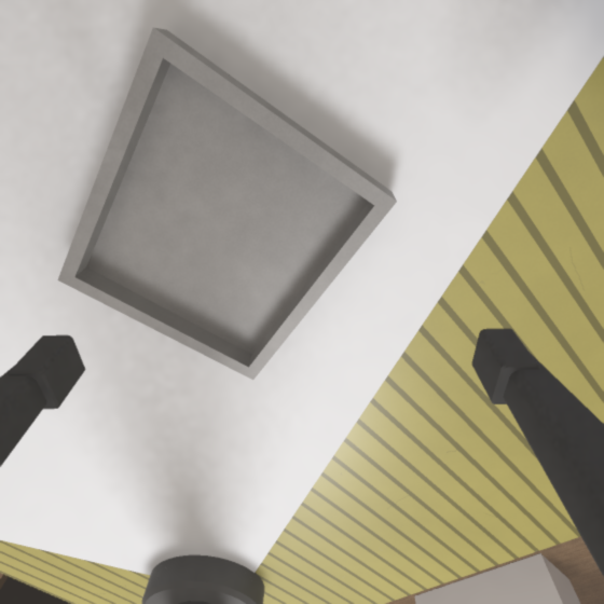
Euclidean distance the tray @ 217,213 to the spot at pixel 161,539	25.0 centimeters
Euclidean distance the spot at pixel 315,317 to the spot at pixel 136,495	18.0 centimeters
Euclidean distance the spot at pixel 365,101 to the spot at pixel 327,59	1.8 centimeters
